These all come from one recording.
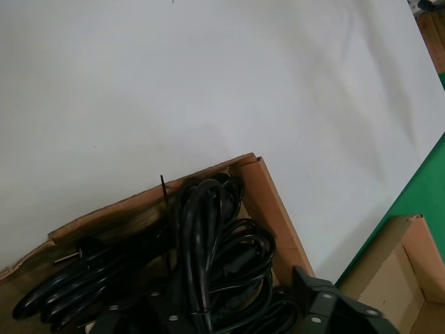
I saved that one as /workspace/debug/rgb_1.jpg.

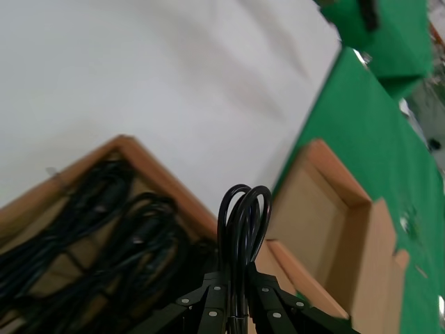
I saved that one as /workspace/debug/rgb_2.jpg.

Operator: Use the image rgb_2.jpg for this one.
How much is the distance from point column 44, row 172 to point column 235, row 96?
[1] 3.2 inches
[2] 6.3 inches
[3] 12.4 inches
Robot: 3
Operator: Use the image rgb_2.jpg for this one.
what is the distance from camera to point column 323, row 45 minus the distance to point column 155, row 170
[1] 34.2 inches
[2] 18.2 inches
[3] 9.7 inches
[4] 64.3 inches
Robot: 2
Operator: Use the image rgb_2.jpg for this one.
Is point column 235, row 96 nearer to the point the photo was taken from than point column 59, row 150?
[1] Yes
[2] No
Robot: 2
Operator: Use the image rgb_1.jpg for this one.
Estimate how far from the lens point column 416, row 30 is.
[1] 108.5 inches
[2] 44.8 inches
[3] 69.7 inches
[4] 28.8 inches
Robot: 4
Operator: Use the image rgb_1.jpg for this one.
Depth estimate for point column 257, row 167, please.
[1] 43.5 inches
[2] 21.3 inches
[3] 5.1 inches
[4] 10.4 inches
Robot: 4
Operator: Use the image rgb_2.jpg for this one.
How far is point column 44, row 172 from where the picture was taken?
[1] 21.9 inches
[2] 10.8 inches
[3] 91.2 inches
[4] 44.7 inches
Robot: 2
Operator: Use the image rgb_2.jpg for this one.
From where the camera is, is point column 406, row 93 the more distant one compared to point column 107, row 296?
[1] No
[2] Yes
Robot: 2
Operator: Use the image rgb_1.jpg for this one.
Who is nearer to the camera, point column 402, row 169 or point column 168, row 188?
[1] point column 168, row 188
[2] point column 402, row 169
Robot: 1
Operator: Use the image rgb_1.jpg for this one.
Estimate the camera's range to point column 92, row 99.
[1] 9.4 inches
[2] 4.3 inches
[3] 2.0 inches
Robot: 1
